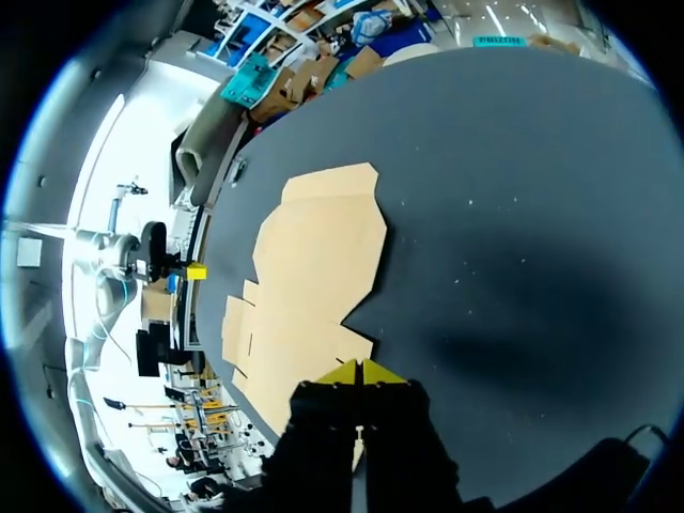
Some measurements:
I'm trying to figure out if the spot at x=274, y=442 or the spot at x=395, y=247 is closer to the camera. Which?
spot at x=395, y=247
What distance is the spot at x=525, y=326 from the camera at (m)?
0.126
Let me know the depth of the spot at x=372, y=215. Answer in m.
0.226
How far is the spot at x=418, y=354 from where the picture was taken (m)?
0.175
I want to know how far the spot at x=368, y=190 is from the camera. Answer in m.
0.236
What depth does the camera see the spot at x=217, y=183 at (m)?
1.638
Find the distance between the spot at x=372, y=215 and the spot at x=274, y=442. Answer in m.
0.387
